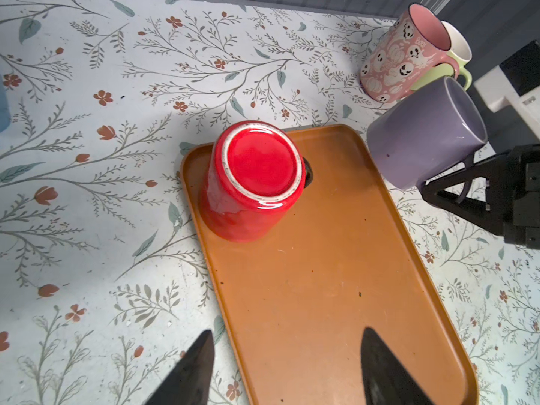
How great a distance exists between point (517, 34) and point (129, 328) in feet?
2.689

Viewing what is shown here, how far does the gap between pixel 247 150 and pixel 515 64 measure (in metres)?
0.225

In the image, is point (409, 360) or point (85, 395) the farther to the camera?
point (409, 360)

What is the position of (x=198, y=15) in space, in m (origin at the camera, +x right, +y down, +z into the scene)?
(-0.099, -0.246, 0.360)

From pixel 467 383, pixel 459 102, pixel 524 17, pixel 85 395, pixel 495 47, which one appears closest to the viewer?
pixel 85 395

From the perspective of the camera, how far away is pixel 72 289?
0.703ft

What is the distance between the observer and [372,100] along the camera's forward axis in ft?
1.446

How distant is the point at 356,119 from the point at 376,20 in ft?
0.988

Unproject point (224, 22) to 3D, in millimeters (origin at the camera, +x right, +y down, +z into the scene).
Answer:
(-65, -248, 374)

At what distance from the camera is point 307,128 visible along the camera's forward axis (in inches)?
14.31

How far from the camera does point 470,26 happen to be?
56.0 cm

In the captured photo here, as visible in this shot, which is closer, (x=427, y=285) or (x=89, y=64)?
(x=89, y=64)

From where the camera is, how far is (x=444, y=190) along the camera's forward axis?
0.261 m

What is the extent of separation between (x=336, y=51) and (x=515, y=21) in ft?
1.351

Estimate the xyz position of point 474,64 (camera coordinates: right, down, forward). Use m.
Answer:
(0.496, -0.312, 0.572)

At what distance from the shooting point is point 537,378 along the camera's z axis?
356 millimetres

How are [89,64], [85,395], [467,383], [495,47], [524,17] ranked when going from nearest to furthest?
[85,395]
[89,64]
[467,383]
[524,17]
[495,47]

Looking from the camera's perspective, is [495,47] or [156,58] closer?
[156,58]

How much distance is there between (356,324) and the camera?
0.282 metres

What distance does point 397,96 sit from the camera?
1.414 ft

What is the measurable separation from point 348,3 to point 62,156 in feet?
1.913

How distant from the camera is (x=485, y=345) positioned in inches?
13.51

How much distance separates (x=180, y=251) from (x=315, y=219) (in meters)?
0.157
